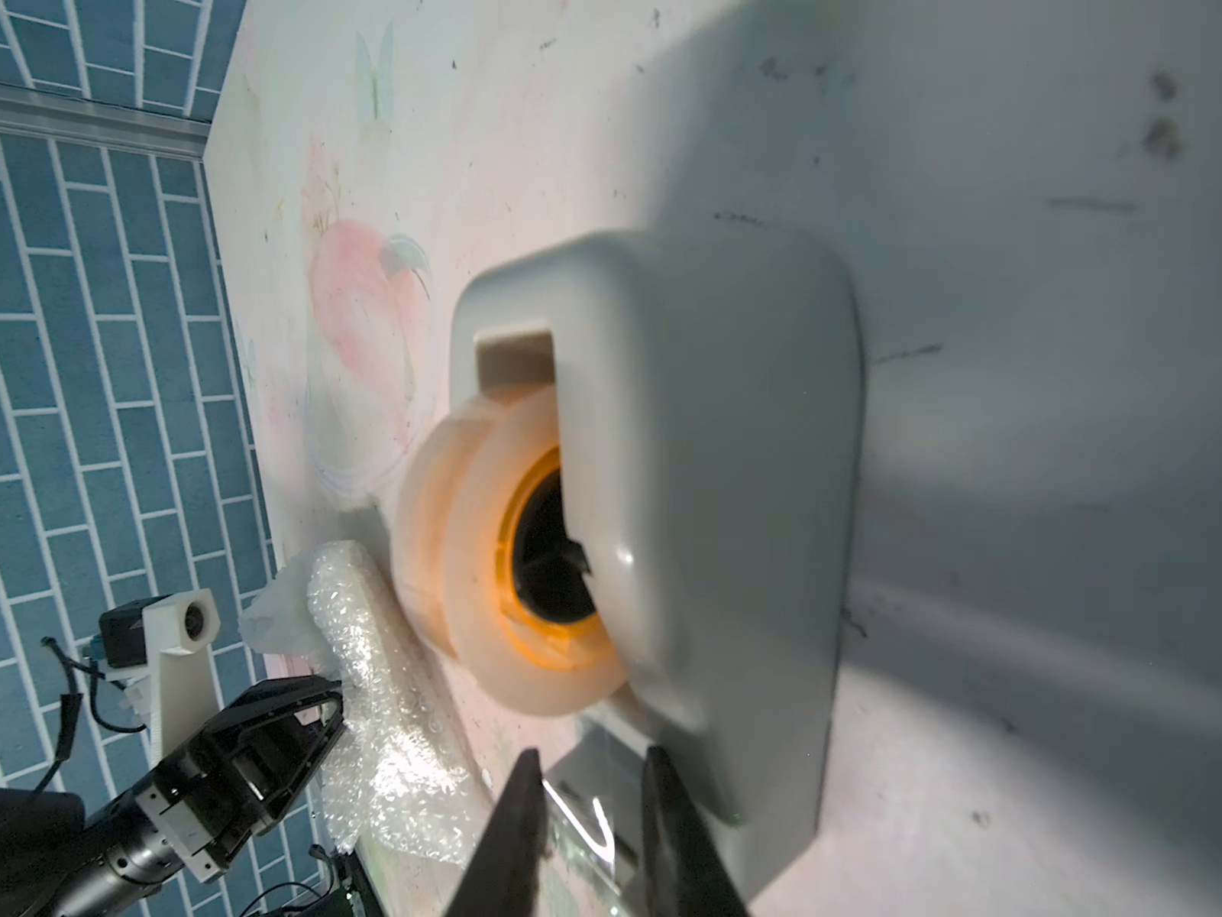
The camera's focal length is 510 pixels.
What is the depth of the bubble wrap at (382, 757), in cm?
25.0
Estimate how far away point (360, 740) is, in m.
0.267
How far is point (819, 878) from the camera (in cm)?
10.9
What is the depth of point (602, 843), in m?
0.099
